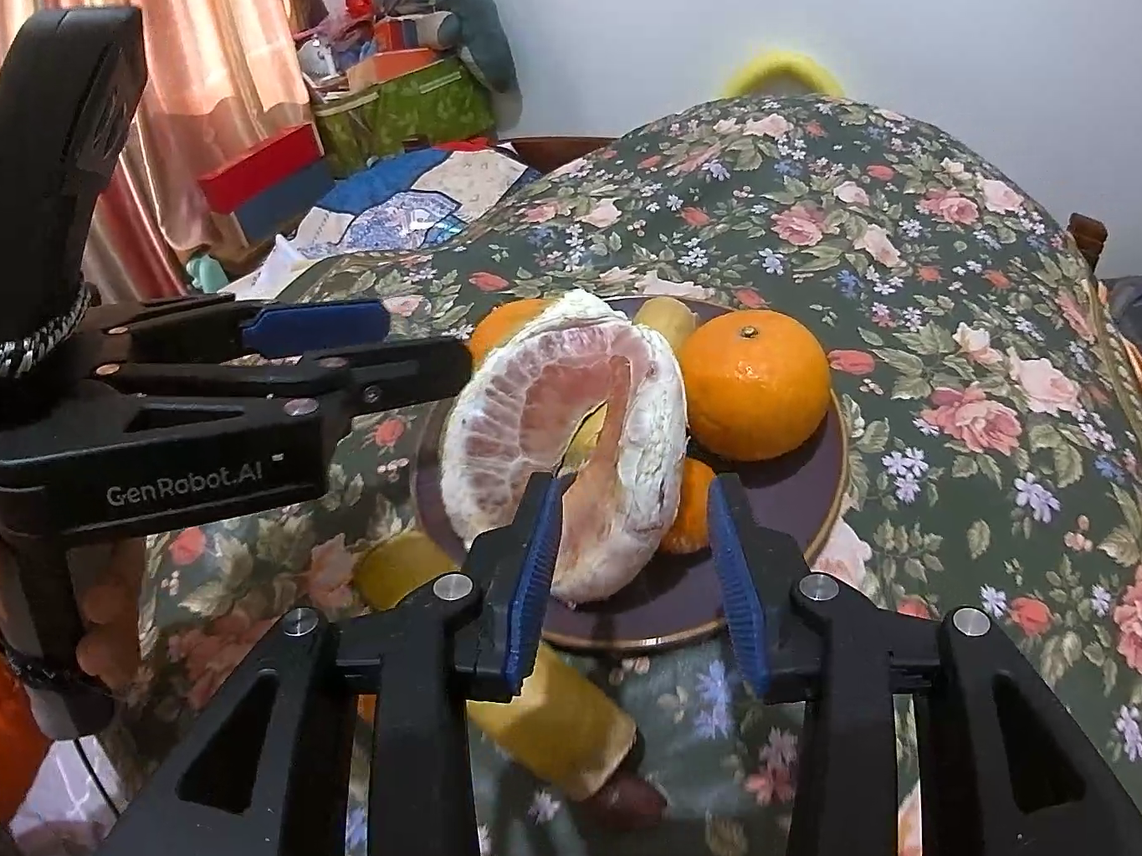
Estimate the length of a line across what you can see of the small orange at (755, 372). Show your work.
Actual size ≈ 6.1 cm
Edge pixels: (745, 310), (769, 458)
Size in pixels = √((769 - 745)² + (458 - 310)²) = 150 px
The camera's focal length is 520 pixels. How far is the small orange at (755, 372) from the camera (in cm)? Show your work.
Distance from the camera = focal length · actual size / size in pixels = 520 · 6.1 / 150 = 21.1 cm
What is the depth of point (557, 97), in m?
1.53
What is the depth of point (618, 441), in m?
0.17
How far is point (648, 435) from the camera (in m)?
0.16
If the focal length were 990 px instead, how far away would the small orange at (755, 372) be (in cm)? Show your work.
Distance from the camera = focal length · actual size / size in pixels = 990 · 6.1 / 150 = 40.3 cm
